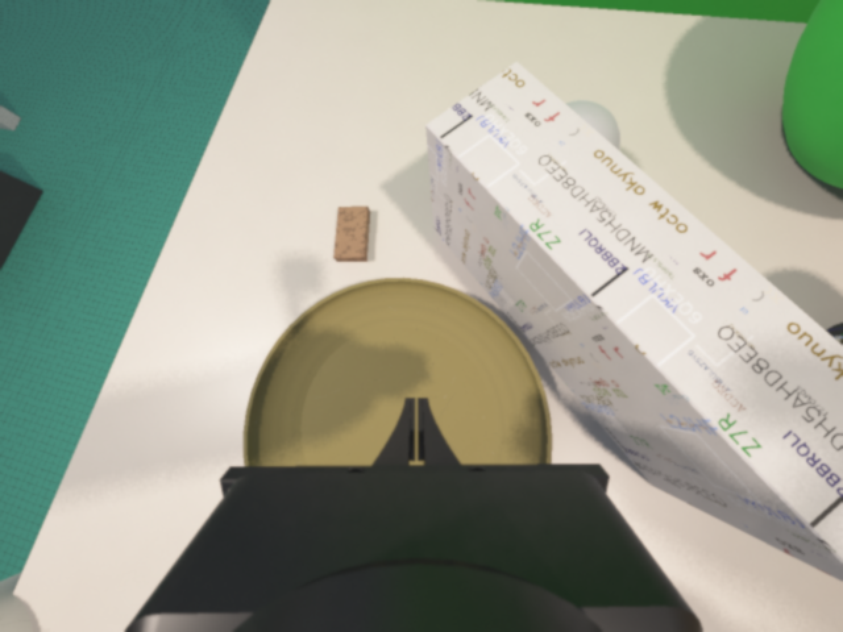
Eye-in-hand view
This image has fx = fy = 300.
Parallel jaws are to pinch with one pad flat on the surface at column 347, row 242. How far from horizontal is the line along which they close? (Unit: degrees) 90
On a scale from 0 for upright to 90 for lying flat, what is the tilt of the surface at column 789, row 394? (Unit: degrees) 90
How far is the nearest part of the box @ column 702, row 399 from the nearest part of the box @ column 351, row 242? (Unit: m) 0.06
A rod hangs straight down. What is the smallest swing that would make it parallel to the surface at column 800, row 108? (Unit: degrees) 31
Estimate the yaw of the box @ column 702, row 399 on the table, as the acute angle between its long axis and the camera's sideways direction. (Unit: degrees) 53
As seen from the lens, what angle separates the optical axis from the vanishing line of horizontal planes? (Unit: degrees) 77
